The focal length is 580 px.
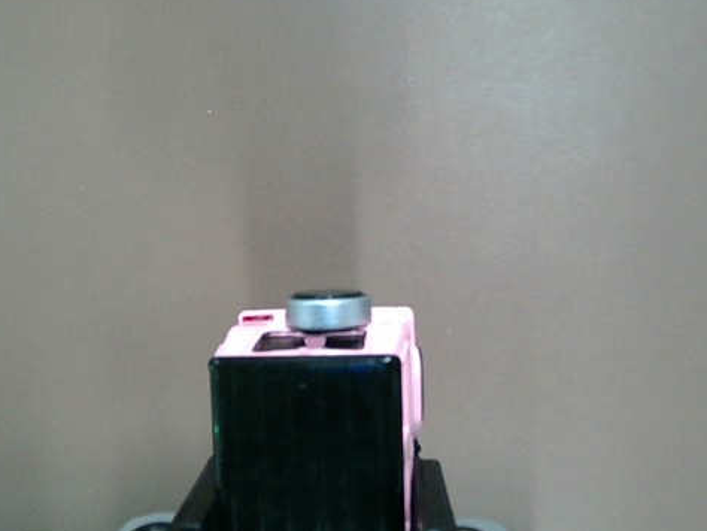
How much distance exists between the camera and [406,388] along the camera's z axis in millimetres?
152

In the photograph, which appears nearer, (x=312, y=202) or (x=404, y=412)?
(x=404, y=412)

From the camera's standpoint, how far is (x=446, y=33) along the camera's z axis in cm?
29.1

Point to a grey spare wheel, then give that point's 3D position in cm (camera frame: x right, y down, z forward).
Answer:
(330, 310), at (-0.6, 1.1, 14.3)

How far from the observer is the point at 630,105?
11.23 inches

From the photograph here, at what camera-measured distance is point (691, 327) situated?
0.285 meters

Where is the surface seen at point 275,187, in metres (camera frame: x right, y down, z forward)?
(-0.040, -0.040, 0.298)

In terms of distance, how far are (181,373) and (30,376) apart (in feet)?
0.271

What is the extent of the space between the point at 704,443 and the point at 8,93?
404 millimetres

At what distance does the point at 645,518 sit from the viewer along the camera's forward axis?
0.945 ft

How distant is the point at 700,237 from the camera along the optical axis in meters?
0.284

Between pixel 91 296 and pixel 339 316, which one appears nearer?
pixel 339 316

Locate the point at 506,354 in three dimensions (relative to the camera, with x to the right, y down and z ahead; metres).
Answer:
(0.078, 0.045, 0.291)

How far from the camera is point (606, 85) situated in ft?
0.938

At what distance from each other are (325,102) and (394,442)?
0.209m

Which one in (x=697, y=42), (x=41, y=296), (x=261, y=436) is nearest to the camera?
(x=261, y=436)

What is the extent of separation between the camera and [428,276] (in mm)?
293

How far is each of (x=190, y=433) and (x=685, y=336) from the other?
0.260m
